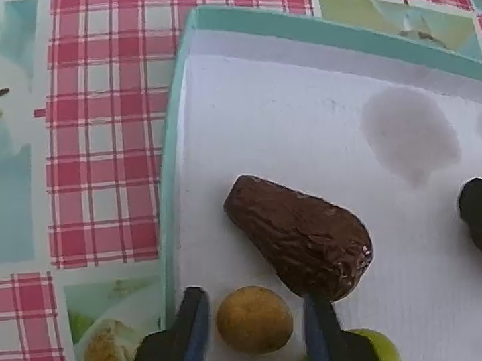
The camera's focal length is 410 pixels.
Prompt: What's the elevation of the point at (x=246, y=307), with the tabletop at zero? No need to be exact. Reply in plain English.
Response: The point at (x=246, y=307) is 2 centimeters above the tabletop.

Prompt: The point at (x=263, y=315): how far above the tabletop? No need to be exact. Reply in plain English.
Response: The point at (x=263, y=315) is 2 centimeters above the tabletop.

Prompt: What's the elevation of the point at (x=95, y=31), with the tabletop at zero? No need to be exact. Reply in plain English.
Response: Measured up from the tabletop, the point at (x=95, y=31) is at 0 centimeters.

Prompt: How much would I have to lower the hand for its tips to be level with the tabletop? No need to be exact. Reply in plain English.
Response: The tool tip's height over the tabletop is 2 centimeters.

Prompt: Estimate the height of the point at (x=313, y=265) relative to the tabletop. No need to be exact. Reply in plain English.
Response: The point at (x=313, y=265) is 3 centimeters above the tabletop.

